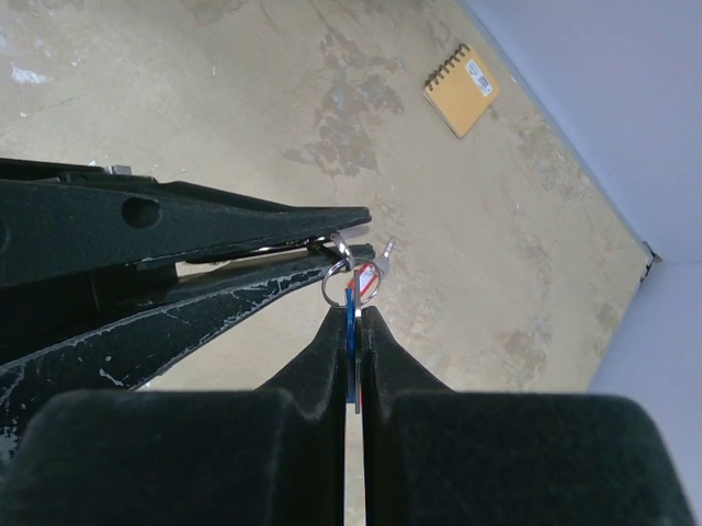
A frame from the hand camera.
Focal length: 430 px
The width across the tan notebook works out to 3 inches.
